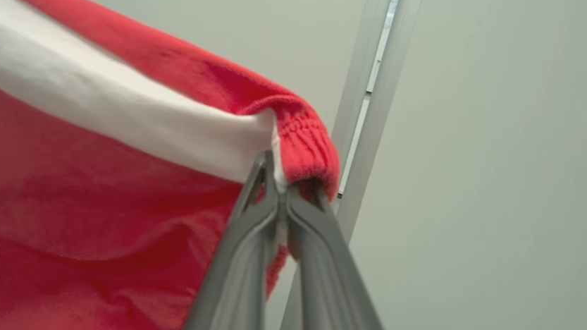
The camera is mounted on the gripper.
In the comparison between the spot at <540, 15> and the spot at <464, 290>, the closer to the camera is the spot at <540, 15>.
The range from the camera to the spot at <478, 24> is 20.9 inches.
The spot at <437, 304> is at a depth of 23.9 inches.
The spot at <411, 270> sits 23.8 inches from the camera.
